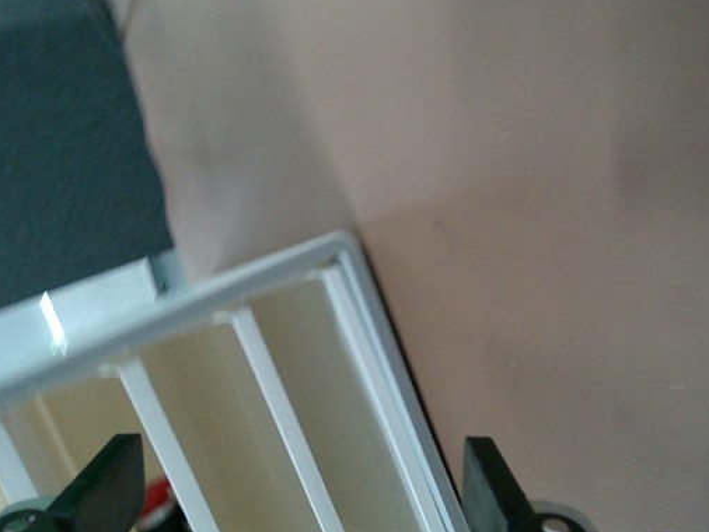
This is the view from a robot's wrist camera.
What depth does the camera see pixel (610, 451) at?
In this image, the depth of pixel (610, 451) is roughly 24.9 centimetres.
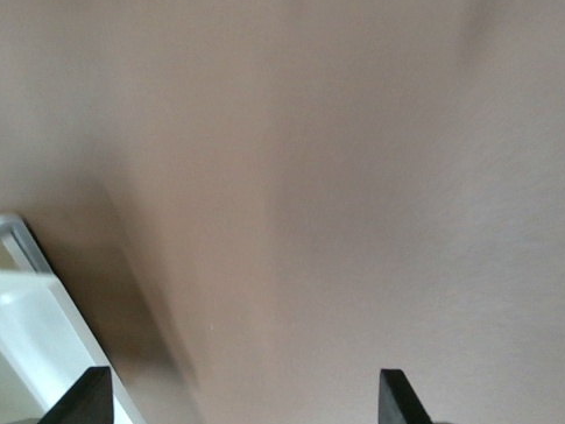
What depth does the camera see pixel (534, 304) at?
In this image, the depth of pixel (534, 304) is roughly 27.5 centimetres.
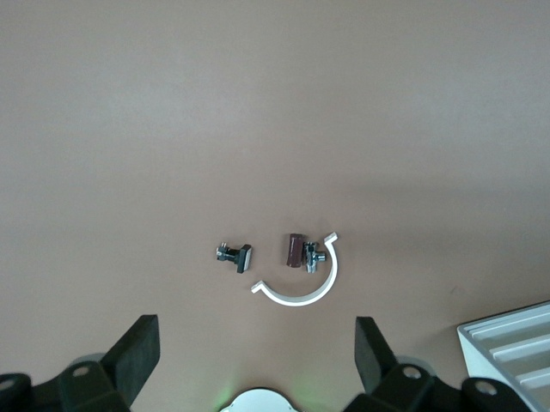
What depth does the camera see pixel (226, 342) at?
In this image, the depth of pixel (226, 342) is roughly 70.5 centimetres.
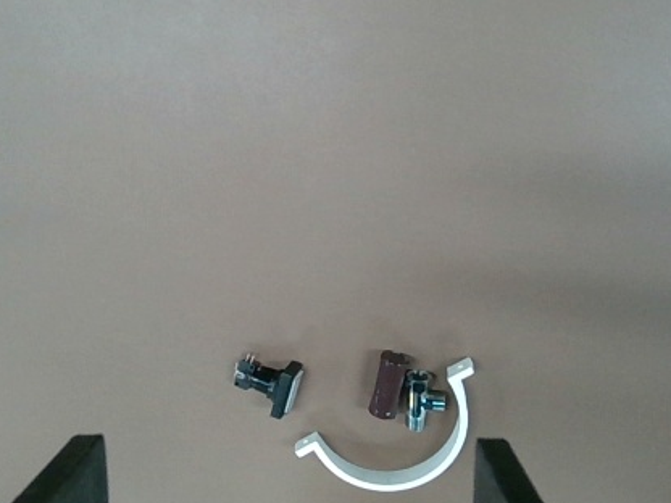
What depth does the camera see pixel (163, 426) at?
In this image, the depth of pixel (163, 426) is roughly 66.5 centimetres.
